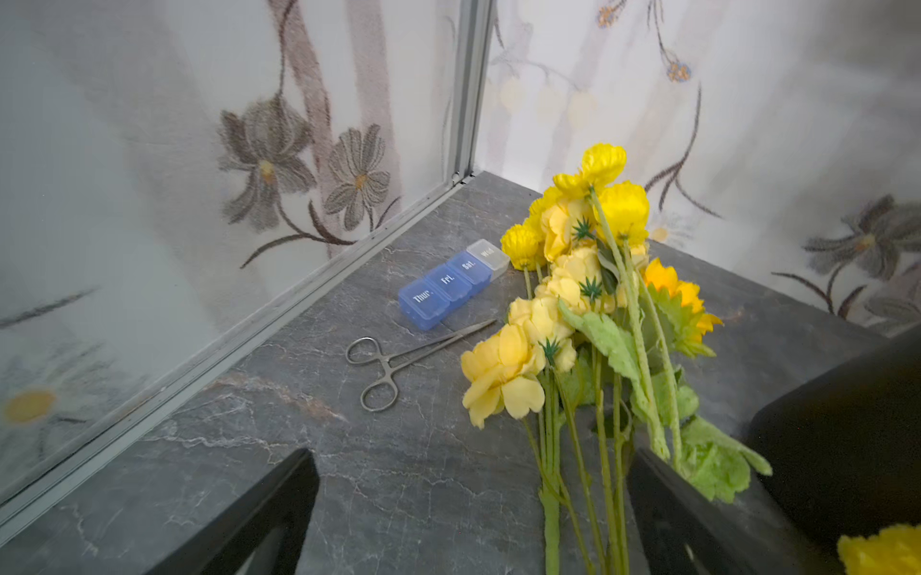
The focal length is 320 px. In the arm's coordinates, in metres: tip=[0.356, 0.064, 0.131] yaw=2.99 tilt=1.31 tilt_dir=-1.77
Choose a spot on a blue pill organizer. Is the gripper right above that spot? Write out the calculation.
Blue pill organizer: pixel (443, 289)
Where the gripper would land: (432, 551)
Gap right in the image ≈ -0.005 m, after correcting for the viewing angle (in raw pixels, the point is right of the landing spot)
Gap up in the image ≈ 0.165 m
Image right, in the arm's axes = (cos(yaw), sin(yaw)) = (cos(2.99), sin(2.99)) = (-0.989, 0.151)
Image up, in the arm's axes = (-sin(yaw), cos(yaw)) = (-0.151, -0.989)
Move = gap right · image right + gap up · image up = -0.005 · (-0.989, 0.151) + 0.165 · (-0.151, -0.989) = (-0.020, -0.164) m
Goal = tip + move = (0.356, 0.064) + (-0.020, -0.164) = (0.336, -0.100) m
Distance to move = √((-0.020)² + (-0.164)²) = 0.165 m
Lined up (within 0.02 m)? 0.165 ≥ 0.02, so no
